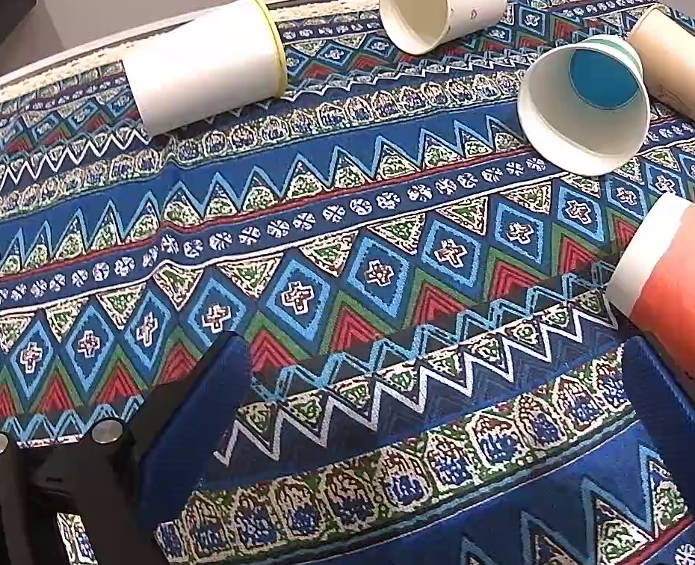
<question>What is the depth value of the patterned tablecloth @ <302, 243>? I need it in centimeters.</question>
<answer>I'd estimate 21.7 cm.</answer>
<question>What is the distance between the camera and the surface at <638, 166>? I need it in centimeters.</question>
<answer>23.2 cm.</answer>
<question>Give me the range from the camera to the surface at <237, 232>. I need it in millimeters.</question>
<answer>223 mm or so.</answer>
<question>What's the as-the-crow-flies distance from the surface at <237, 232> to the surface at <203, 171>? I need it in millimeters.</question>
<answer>They're about 55 mm apart.</answer>
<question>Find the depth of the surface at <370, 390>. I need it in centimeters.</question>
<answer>Roughly 17.2 cm from the viewpoint.</answer>
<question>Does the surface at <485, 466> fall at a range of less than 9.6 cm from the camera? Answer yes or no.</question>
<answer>no</answer>
